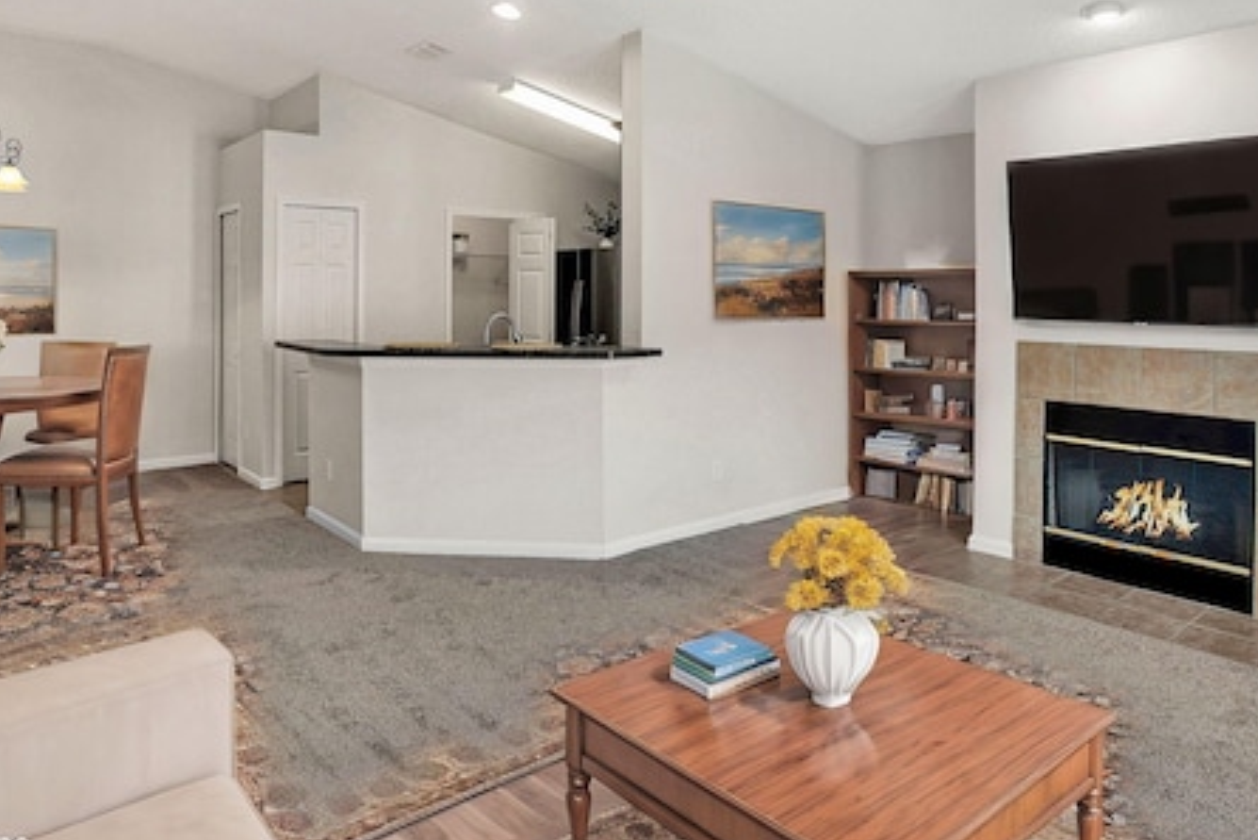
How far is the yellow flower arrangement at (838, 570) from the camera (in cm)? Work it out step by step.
Edges: (770, 566), (902, 566)
Actual size ≈ 28.5 cm
Size in the image = 902 - 770 = 132 px
Focal length ≈ 920 px
Depth = focal length · actual size / size in the image = 920 · 28.5 / 132 = 198.6 cm
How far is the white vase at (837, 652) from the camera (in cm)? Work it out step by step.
Edges: (832, 608), (832, 709)
Actual size ≈ 21.5 cm
Size in the image = 709 - 608 = 101 px
Depth = focal length · actual size / size in the image = 920 · 21.5 / 101 = 195.8 cm
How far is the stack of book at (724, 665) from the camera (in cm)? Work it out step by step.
Edges: (671, 680), (768, 646)
Actual size ≈ 23.7 cm
Size in the image = √((768 - 671)² + (680 - 646)²) = 103 px
Depth = focal length · actual size / size in the image = 920 · 23.7 / 103 = 211.7 cm
